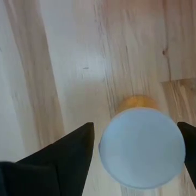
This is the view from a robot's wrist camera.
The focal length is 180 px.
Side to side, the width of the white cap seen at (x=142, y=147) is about 4.2 centimeters.
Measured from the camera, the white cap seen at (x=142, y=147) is 8.7 centimeters away.
